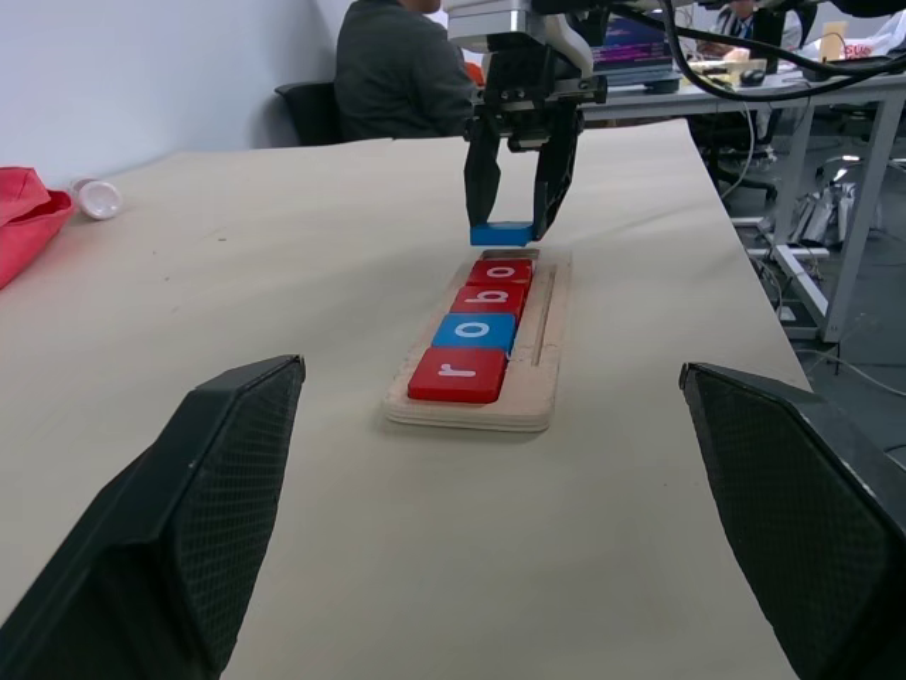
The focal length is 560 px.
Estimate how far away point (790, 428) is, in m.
0.070
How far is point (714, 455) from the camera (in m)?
0.091
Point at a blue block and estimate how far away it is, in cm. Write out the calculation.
Position in the image: (489, 332)
Opposite edges: (439, 328), (514, 333)
Size in pixels = √((514 - 439)² + (333 - 328)²) = 75 px
Real size ≈ 3.2 cm
Depth = focal length × real size / size in pixels = 560 × 3.2 / 75 = 23.9 cm
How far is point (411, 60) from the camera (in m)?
1.037
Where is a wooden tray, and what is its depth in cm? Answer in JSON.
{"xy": [524, 410], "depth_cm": 19.0}
